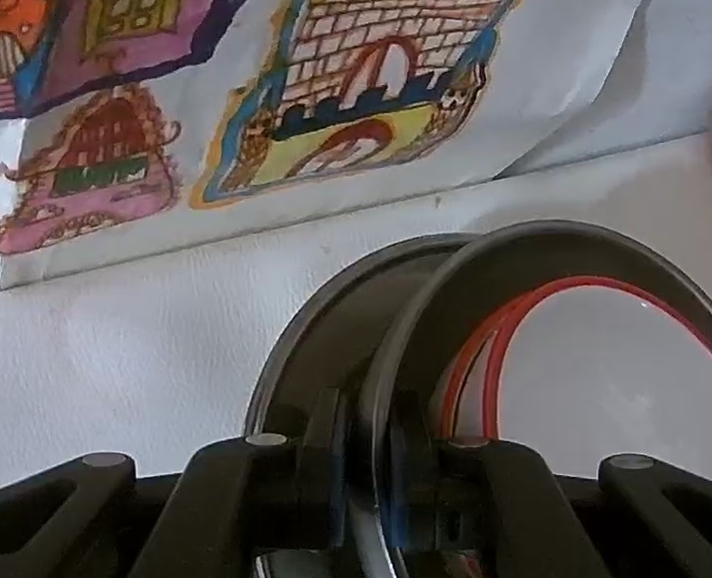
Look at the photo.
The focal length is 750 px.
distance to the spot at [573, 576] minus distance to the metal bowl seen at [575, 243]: -109 mm
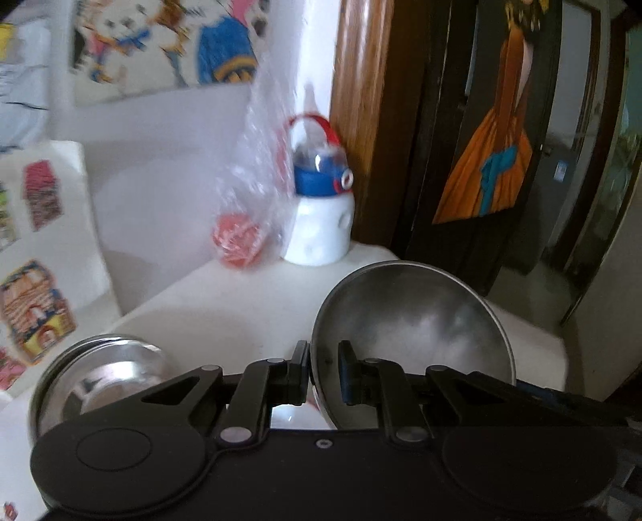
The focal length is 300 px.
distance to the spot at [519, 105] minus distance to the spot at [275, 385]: 591 mm
